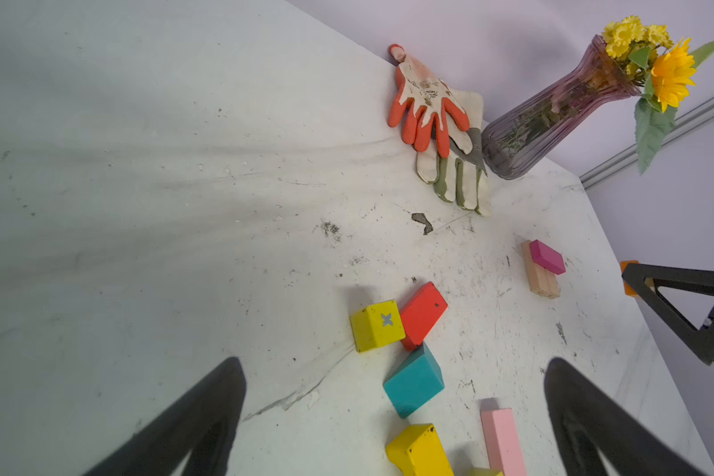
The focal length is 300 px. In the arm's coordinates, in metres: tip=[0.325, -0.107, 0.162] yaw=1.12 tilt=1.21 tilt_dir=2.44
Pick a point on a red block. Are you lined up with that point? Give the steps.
Red block: pixel (424, 308)
Where the gripper would land if lowered straight down: (265, 421)
Gap right in the picture ≈ 0.120 m
Gap up in the picture ≈ 0.086 m
Picture right, in the arm's axes = (cos(yaw), sin(yaw)) = (cos(1.12), sin(1.12)) = (0.436, 0.900)
Picture up, in the arm's axes = (-sin(yaw), cos(yaw)) = (-0.900, 0.436)
Move = gap right * picture right + gap up * picture up = 0.120 * (0.436, 0.900) + 0.086 * (-0.900, 0.436) = (-0.025, 0.145) m
Target = tip + move = (0.325, -0.107) + (-0.025, 0.145) = (0.300, 0.038) m
Length of the move = sqrt((-0.025)^2 + 0.145^2) = 0.147 m
Lined up (within 0.02 m)? 0.147 >= 0.02, so no
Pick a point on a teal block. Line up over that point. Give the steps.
Teal block: pixel (415, 382)
Where the gripper would land if lowered straight down: (265, 421)
Gap right in the picture ≈ 0.105 m
Gap up in the picture ≈ 0.026 m
Picture right, in the arm's axes = (cos(yaw), sin(yaw)) = (cos(1.12), sin(1.12)) = (0.436, 0.900)
Picture up, in the arm's axes = (-sin(yaw), cos(yaw)) = (-0.900, 0.436)
Move = gap right * picture right + gap up * picture up = 0.105 * (0.436, 0.900) + 0.026 * (-0.900, 0.436) = (0.022, 0.106) m
Target = tip + move = (0.325, -0.107) + (0.022, 0.106) = (0.347, -0.001) m
Length of the move = sqrt(0.022^2 + 0.106^2) = 0.108 m
Lined up before the move (within 0.02 m)? 0.108 >= 0.02, so no
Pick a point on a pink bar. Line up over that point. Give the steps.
Pink bar: pixel (498, 421)
Where the gripper would land if lowered straight down: (265, 421)
Gap right in the picture ≈ 0.202 m
Gap up in the picture ≈ 0.005 m
Picture right, in the arm's axes = (cos(yaw), sin(yaw)) = (cos(1.12), sin(1.12)) = (0.436, 0.900)
Picture up, in the arm's axes = (-sin(yaw), cos(yaw)) = (-0.900, 0.436)
Move = gap right * picture right + gap up * picture up = 0.202 * (0.436, 0.900) + 0.005 * (-0.900, 0.436) = (0.084, 0.184) m
Target = tip + move = (0.325, -0.107) + (0.084, 0.184) = (0.409, 0.077) m
Length of the move = sqrt(0.084^2 + 0.184^2) = 0.202 m
Lined up before the move (within 0.02 m)? 0.202 >= 0.02, so no
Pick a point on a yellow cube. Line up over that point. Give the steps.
Yellow cube: pixel (377, 323)
Where the gripper would land if lowered straight down: (265, 421)
Gap right in the picture ≈ 0.060 m
Gap up in the picture ≈ 0.058 m
Picture right, in the arm's axes = (cos(yaw), sin(yaw)) = (cos(1.12), sin(1.12)) = (0.436, 0.900)
Picture up, in the arm's axes = (-sin(yaw), cos(yaw)) = (-0.900, 0.436)
Move = gap right * picture right + gap up * picture up = 0.060 * (0.436, 0.900) + 0.058 * (-0.900, 0.436) = (-0.026, 0.079) m
Target = tip + move = (0.325, -0.107) + (-0.026, 0.079) = (0.299, -0.028) m
Length of the move = sqrt((-0.026)^2 + 0.079^2) = 0.083 m
Lined up before the move (within 0.02 m)? 0.083 >= 0.02, so no
